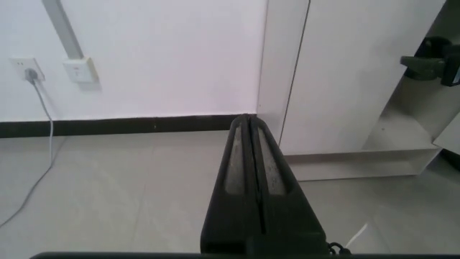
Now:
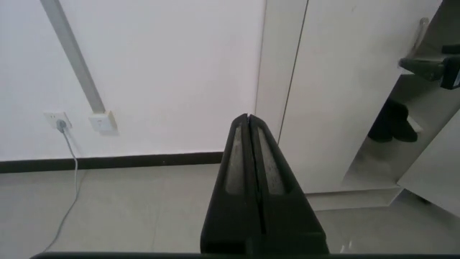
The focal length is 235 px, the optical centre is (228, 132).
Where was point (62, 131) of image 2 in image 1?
[33, 83]
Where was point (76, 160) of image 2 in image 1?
[52, 123]
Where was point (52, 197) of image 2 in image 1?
[21, 165]
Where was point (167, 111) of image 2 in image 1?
[157, 58]
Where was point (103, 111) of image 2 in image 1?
[81, 57]
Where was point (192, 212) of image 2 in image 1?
[187, 181]
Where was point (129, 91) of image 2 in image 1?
[110, 30]
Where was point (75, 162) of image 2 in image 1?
[52, 125]
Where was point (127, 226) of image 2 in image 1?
[108, 196]
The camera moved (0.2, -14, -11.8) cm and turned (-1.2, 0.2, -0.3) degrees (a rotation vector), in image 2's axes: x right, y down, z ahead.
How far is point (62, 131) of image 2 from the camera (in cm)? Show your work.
Same point in image 1: (33, 83)
Lens distortion: small
Without the rotation = (33, 83) rotated by (1.2, -0.2, 0.3) degrees = (31, 77)
Disparity in y = 77 − 131 = -54 px
Pixels from centre = 77 − 132 = -55 px
Depth = (focal length × move down − pixels from centre × move ahead) / disparity = (235 × (-14) − (-55) × (-11.8)) / (-54) = (-3290 − 649) / (-54) = -3939 / (-54) = 72.9 cm
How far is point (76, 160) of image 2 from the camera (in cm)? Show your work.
Same point in image 1: (52, 123)
Lens distortion: small
Without the rotation = (52, 123) rotated by (1.2, -0.2, 0.3) degrees = (51, 117)
Disparity in y = 117 − 160 = -43 px
Pixels from centre = 117 − 132 = -15 px
Depth = (focal length × move down − pixels from centre × move ahead) / disparity = (235 × (-14) − (-15) × (-11.8)) / (-43) = (-3290 − 177) / (-43) = -3467 / (-43) = 80.6 cm
